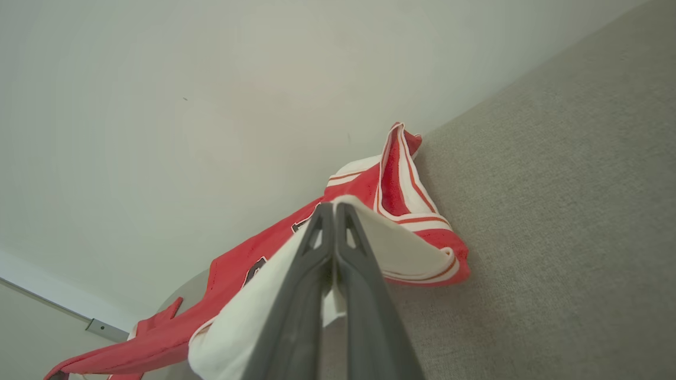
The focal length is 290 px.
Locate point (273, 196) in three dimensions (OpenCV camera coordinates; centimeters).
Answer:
(-13.7, 1.3, 63.2)

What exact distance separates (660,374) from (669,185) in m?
0.100

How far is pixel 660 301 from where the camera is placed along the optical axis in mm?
125

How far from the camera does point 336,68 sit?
17.44 inches

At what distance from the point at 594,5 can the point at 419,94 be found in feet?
0.826

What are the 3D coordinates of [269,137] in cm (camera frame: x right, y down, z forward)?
(-12.7, -9.7, 53.7)

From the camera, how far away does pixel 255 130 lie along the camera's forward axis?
52.9 centimetres

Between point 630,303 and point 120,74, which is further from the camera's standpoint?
point 120,74

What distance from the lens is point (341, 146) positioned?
0.534 m

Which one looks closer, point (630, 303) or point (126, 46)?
point (630, 303)

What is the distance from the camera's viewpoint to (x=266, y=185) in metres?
0.611

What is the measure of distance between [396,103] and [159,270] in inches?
32.51

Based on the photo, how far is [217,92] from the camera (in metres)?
0.487

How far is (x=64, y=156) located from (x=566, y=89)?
875 millimetres

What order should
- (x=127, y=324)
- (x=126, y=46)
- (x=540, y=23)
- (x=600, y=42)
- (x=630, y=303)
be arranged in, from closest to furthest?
(x=630, y=303), (x=600, y=42), (x=540, y=23), (x=126, y=46), (x=127, y=324)

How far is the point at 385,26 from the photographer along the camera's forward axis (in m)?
0.397

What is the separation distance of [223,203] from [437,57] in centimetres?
52.3

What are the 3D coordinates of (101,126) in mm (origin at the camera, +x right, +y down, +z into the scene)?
(-460, -124, 557)

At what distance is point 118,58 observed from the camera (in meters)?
0.465

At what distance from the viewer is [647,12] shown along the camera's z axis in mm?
239

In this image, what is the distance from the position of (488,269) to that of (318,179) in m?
0.429

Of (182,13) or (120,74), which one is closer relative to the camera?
(182,13)

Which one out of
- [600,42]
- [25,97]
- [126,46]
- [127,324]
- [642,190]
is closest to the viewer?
[642,190]
